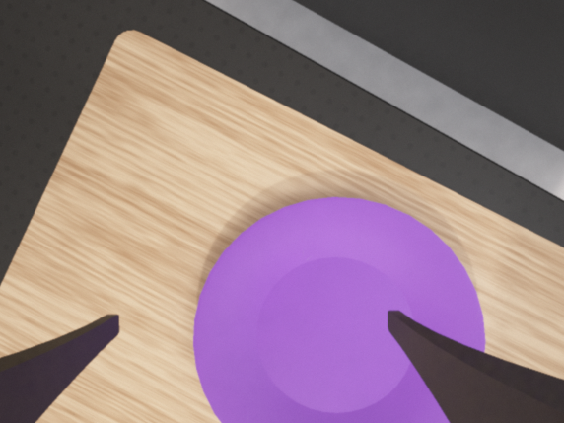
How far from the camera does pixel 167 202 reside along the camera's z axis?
1.003ft

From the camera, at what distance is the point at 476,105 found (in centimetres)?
102.5

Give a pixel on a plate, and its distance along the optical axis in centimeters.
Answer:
(326,330), 29.8 centimeters

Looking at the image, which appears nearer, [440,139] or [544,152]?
[440,139]

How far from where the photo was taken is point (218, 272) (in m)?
0.287

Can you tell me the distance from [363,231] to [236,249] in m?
0.092

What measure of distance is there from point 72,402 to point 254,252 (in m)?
0.192

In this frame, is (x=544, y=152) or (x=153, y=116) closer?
(x=153, y=116)

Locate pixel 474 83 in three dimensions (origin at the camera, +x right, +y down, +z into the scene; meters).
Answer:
(0.451, -0.300, 0.937)

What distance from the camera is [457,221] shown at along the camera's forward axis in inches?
11.61

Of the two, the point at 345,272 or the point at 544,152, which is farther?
the point at 544,152

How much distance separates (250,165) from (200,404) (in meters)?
0.190

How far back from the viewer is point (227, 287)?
291 millimetres

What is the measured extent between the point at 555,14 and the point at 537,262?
0.515m

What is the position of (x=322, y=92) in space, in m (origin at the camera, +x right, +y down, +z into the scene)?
(0.030, -0.089, 0.299)

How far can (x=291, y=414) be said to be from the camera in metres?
0.299

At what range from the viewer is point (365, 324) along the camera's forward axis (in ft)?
0.974

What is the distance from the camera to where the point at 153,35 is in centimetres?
30.4
